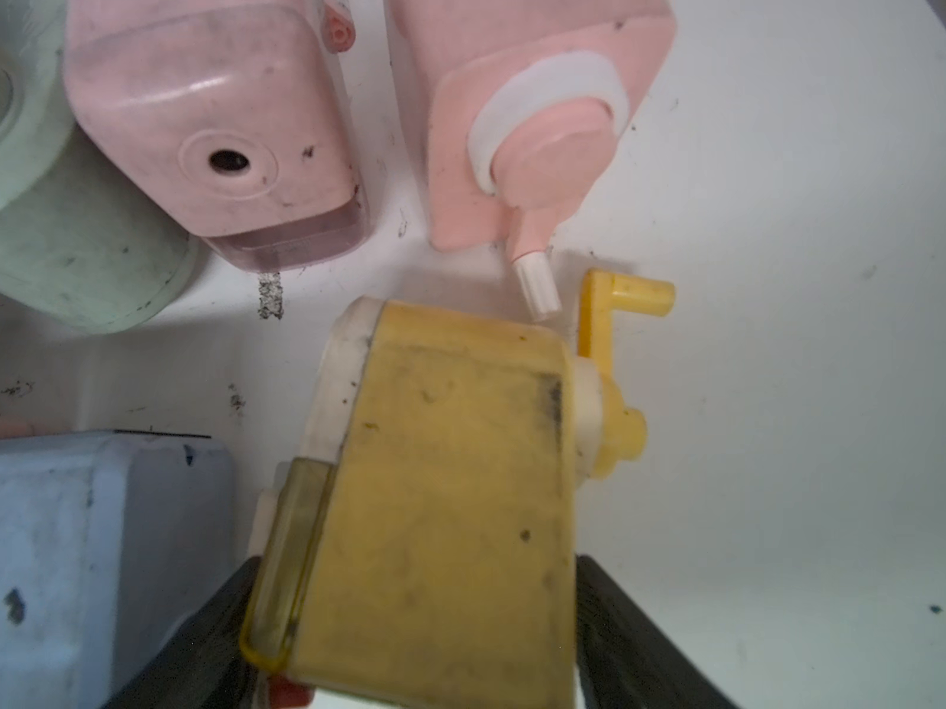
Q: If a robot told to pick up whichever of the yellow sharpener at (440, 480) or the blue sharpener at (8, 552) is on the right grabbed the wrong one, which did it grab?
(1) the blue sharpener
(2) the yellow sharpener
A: (1) the blue sharpener
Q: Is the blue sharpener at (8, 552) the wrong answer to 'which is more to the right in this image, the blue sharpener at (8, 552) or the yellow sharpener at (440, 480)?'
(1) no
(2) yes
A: (2) yes
